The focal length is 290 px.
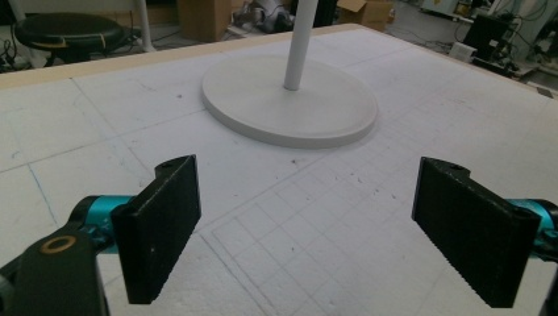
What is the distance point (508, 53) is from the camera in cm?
248.9

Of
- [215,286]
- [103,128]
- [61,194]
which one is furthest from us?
[103,128]

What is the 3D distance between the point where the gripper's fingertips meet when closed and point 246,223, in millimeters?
96

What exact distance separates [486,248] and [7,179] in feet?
0.888

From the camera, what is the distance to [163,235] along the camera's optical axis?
0.078 m

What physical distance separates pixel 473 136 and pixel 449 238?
1.068 ft

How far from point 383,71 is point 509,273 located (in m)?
0.460

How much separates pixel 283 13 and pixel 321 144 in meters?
2.342

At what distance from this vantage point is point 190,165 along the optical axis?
10.0 centimetres

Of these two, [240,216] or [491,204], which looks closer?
[491,204]

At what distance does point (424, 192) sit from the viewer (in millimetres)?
94

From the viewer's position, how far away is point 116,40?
1.003 metres

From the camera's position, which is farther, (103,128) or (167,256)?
(103,128)

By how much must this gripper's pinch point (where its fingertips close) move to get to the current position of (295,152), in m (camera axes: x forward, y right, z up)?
(0.154, 0.006, 0.013)

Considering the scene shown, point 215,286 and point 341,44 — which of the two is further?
point 341,44

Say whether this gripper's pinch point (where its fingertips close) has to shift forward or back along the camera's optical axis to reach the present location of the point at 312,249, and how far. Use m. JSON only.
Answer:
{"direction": "forward", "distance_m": 0.074}

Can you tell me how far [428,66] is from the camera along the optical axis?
0.533 metres

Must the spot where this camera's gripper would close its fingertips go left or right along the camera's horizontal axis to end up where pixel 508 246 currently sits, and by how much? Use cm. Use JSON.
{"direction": "right", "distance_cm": 4.1}

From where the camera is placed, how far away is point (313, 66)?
411mm

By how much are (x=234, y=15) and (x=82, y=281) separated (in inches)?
107.91

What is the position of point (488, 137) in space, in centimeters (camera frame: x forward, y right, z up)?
(34.5, 25.5, 2.5)

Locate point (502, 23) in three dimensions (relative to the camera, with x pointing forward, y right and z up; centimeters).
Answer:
(227.9, 179.2, 108.7)

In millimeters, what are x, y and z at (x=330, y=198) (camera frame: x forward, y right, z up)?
(227, 41, -32)

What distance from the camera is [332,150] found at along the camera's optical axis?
0.277m

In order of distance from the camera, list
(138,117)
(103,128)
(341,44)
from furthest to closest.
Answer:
1. (341,44)
2. (138,117)
3. (103,128)

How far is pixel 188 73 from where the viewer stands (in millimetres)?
366

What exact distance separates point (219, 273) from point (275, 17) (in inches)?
98.52
